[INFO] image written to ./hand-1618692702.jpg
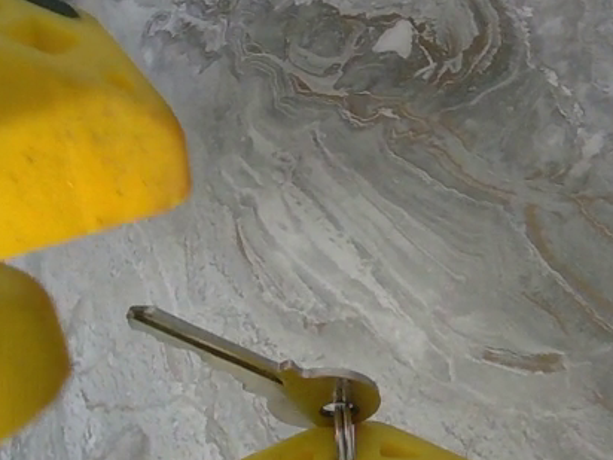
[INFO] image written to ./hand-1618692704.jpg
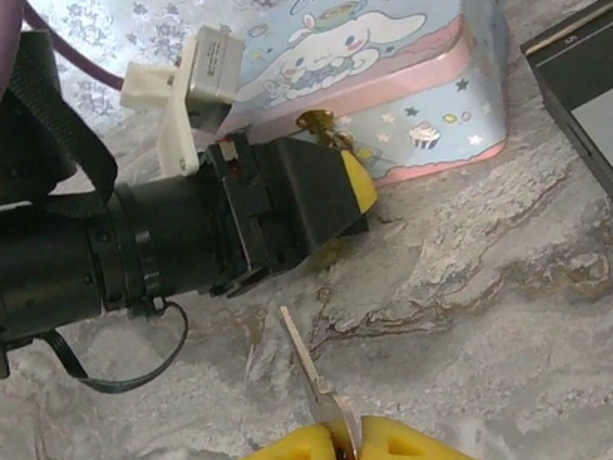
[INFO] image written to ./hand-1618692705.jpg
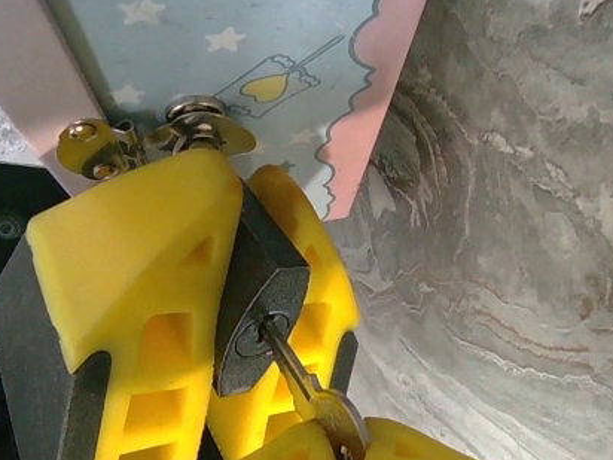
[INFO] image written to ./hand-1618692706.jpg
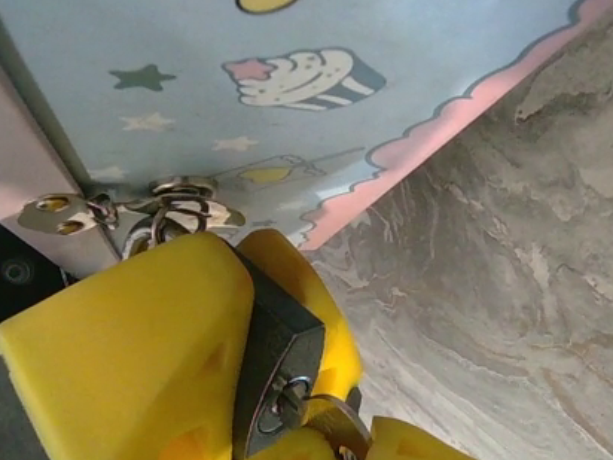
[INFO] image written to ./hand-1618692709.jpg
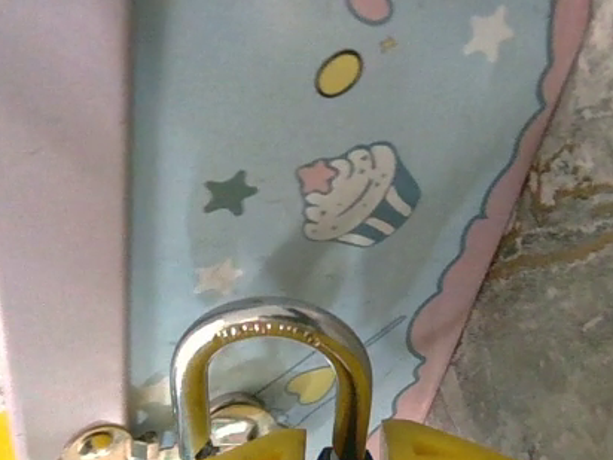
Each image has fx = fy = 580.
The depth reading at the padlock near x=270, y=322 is 7.3 centimetres.
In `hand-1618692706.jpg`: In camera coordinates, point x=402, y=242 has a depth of 18.9 centimetres.
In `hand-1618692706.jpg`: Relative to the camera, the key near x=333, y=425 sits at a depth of 8.6 centimetres.
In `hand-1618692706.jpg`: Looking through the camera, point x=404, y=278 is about 19.8 centimetres away.
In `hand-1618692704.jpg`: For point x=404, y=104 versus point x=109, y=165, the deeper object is point x=404, y=104.
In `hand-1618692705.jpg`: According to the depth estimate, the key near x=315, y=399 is 9.0 centimetres from the camera.
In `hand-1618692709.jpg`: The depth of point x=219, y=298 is 7.7 centimetres.
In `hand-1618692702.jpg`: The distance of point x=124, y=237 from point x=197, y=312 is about 8.6 centimetres.
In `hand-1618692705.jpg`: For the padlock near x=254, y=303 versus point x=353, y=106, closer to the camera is the padlock near x=254, y=303.
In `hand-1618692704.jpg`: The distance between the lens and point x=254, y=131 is 32.6 centimetres.
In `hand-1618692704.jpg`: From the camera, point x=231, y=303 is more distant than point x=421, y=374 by 10.8 centimetres.
